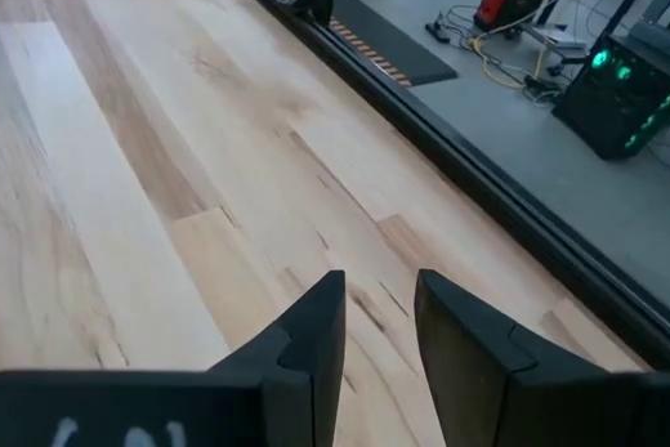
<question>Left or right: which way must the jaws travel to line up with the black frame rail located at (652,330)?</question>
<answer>right</answer>
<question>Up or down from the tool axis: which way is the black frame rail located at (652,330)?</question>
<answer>down</answer>
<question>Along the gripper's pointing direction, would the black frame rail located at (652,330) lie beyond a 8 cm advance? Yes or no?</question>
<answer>yes</answer>
